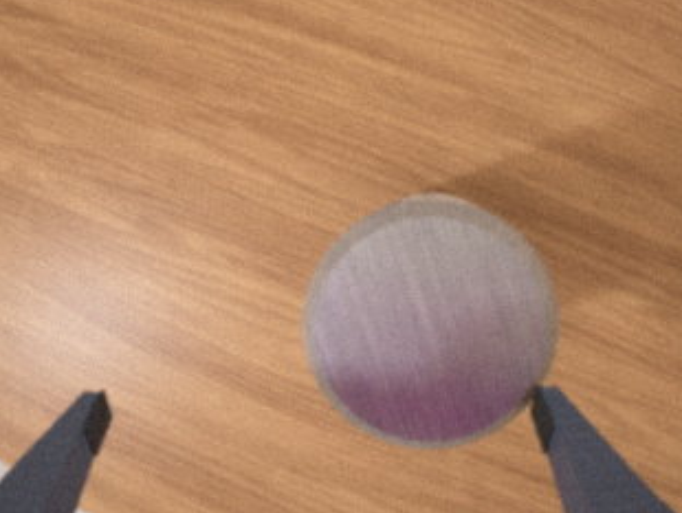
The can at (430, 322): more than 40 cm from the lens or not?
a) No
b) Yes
a)
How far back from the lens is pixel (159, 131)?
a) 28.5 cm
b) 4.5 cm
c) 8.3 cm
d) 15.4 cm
a)
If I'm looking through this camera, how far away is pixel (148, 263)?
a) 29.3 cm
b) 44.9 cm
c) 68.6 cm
a)
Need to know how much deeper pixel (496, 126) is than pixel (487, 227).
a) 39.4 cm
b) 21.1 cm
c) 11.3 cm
c)
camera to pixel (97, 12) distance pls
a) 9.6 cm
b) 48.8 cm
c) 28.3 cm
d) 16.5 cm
c)
